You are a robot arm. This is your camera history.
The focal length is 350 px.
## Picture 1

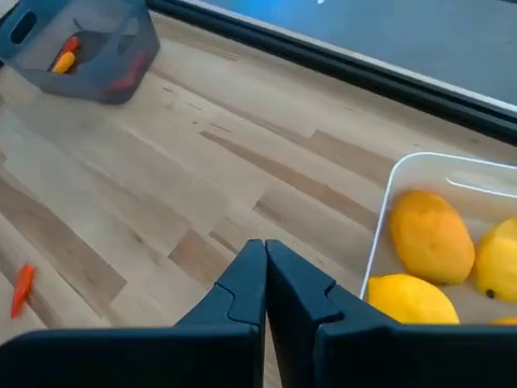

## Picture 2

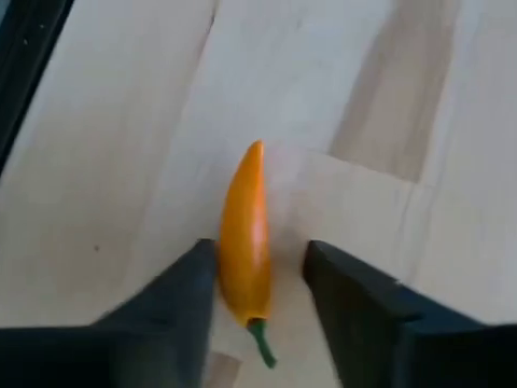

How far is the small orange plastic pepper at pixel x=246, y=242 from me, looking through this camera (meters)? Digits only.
0.089
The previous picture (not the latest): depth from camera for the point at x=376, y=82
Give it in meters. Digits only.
0.383
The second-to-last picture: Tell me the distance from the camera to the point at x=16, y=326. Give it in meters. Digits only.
0.354
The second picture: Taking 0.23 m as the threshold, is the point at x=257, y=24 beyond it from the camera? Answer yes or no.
no
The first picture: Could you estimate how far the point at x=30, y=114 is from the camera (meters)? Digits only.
0.488
